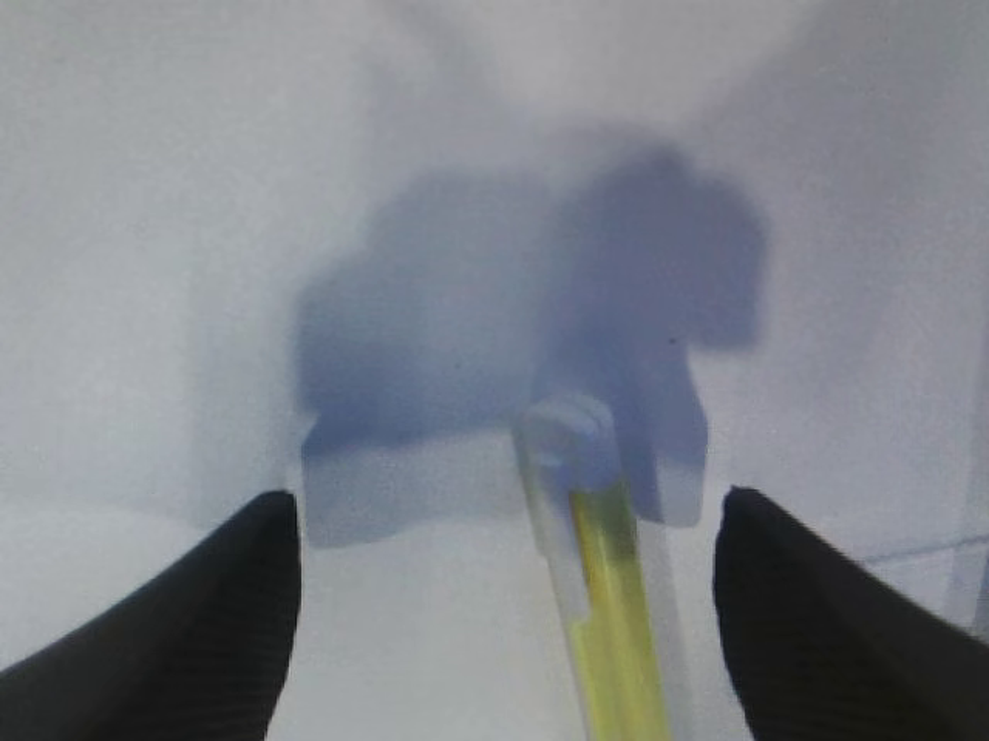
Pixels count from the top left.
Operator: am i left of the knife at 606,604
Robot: Yes
